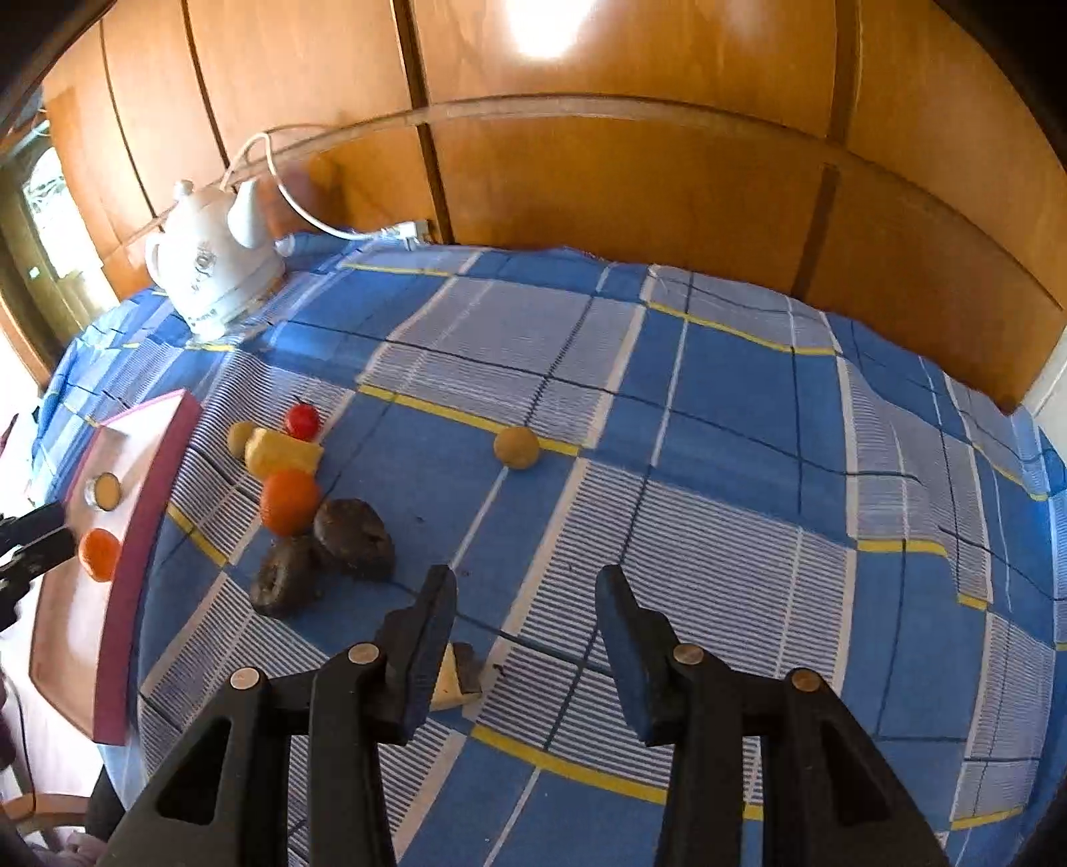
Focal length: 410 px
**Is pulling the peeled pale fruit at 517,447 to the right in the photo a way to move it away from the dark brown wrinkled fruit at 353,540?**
Yes.

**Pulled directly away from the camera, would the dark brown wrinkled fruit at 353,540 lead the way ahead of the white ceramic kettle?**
No.

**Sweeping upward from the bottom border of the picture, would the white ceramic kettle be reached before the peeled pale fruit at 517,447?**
No.

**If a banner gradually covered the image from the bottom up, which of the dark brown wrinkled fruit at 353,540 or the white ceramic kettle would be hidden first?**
The dark brown wrinkled fruit.

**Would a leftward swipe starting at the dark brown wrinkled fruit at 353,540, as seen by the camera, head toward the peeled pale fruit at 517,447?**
No.

